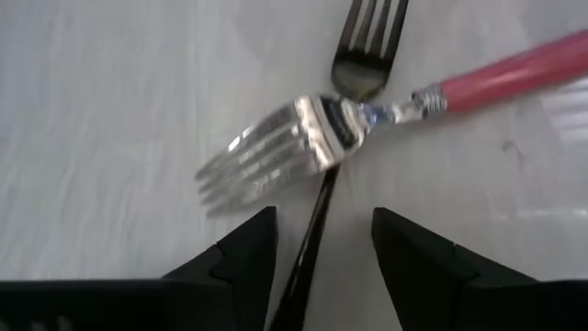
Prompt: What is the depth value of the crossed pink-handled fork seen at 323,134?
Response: 0.119 m or so.

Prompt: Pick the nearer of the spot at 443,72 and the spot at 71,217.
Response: The spot at 71,217, by the look of it.

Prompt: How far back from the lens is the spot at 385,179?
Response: About 0.132 m.

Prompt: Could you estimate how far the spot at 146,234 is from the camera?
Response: Somewhere near 0.125 m.

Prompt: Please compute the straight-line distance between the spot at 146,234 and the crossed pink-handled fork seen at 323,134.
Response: approx 0.085 m

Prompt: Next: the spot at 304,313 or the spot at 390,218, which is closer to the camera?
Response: The spot at 390,218, by the look of it.

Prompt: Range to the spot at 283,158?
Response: Maybe 0.123 m.

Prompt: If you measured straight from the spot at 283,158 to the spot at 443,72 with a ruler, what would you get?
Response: They're about 0.096 m apart.

